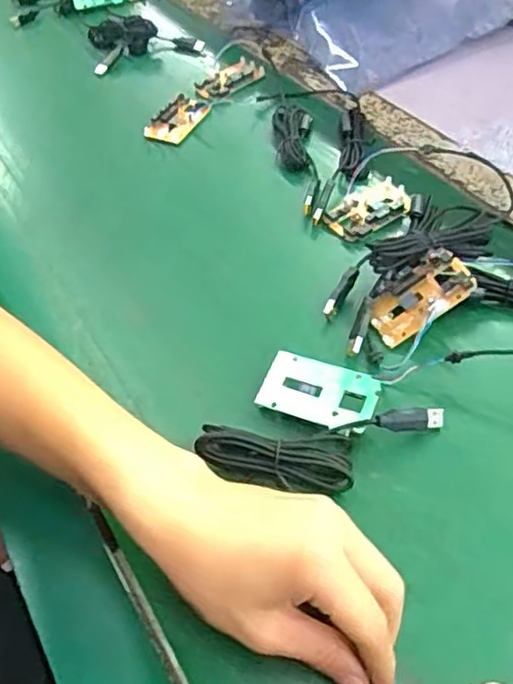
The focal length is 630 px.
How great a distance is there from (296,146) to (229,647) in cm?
46.4

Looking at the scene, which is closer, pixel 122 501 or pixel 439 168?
pixel 122 501

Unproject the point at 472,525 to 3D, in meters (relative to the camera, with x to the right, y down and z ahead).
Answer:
(0.130, 0.109, 0.393)

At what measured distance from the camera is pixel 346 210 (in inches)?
22.46

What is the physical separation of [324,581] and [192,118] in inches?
21.60

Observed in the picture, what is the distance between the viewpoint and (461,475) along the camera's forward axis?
1.357ft

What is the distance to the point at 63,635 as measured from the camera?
0.369 metres

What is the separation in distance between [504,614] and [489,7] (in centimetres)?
70.3

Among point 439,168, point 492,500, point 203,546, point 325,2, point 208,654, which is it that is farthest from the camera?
point 325,2

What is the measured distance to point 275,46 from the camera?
2.596 feet

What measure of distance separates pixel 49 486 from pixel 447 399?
0.272 m

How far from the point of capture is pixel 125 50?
0.839 metres

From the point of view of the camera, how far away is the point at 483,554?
38.1cm

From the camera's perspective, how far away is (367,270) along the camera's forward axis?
0.507 metres

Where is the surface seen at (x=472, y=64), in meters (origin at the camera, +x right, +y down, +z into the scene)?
(0.262, -0.337, 0.745)

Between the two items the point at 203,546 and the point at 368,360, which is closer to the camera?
the point at 203,546

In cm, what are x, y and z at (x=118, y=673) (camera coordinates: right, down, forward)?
(-7.4, 17.6, 35.7)

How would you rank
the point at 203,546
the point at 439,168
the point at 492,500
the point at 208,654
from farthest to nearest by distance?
1. the point at 439,168
2. the point at 492,500
3. the point at 208,654
4. the point at 203,546

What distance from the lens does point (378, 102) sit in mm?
685

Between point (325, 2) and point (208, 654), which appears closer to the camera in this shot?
point (208, 654)

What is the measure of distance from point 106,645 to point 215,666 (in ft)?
0.203

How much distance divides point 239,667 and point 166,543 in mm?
88

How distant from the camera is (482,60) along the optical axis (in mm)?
752
